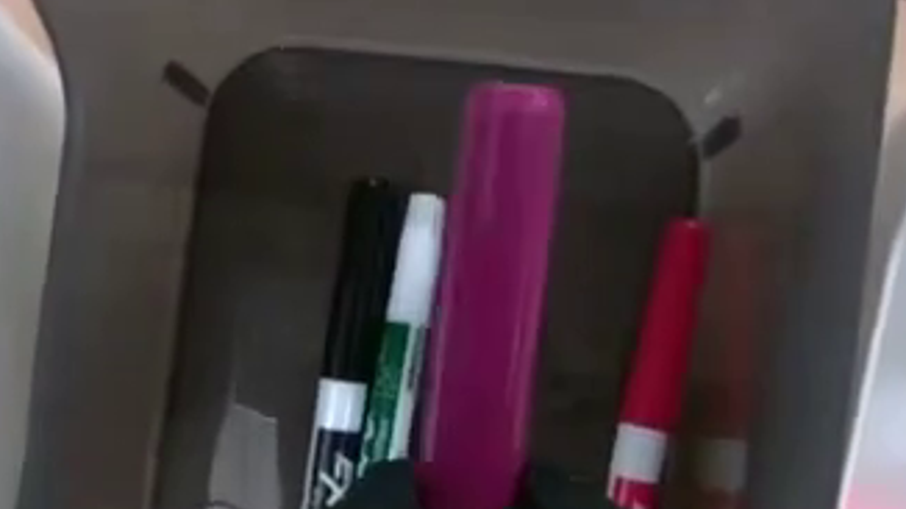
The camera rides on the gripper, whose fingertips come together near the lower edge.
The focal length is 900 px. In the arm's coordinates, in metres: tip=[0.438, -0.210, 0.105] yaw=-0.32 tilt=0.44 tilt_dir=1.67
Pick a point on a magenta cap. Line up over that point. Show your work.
Magenta cap: pixel (496, 257)
Going straight down, the gripper lands at: (472, 491)
Gap right in the image ≈ 0.004 m
Gap up in the image ≈ 0.027 m
Image right, in the arm's axes = (cos(yaw), sin(yaw)) = (cos(-0.32), sin(-0.32)) = (0.949, -0.315)
Image up, in the arm's axes = (-sin(yaw), cos(yaw)) = (0.315, 0.949)
Move = gap right * image right + gap up * image up = 0.004 * (0.949, -0.315) + 0.027 * (0.315, 0.949) = (0.012, 0.024) m
New position = tip + move = (0.438, -0.210) + (0.012, 0.024) = (0.450, -0.186) m
Distance to move = sqrt(0.012^2 + 0.024^2) = 0.027 m
Lined up to begin with (within 0.02 m)? 0.027 >= 0.02, so no
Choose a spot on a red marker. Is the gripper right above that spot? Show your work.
Red marker: pixel (657, 368)
Going straight down, the gripper lands at: (472, 491)
Gap right in the image ≈ 0.031 m
Gap up in the image ≈ 0.015 m
Image right, in the arm's axes = (cos(yaw), sin(yaw)) = (cos(-0.32), sin(-0.32)) = (0.949, -0.315)
Image up, in the arm's axes = (-sin(yaw), cos(yaw)) = (0.315, 0.949)
Move = gap right * image right + gap up * image up = 0.031 * (0.949, -0.315) + 0.015 * (0.315, 0.949) = (0.034, 0.004) m
New position = tip + move = (0.438, -0.210) + (0.034, 0.004) = (0.472, -0.206) m
Distance to move = sqrt(0.034^2 + 0.004^2) = 0.034 m
Lined up (within 0.02 m)? 0.034 >= 0.02, so no
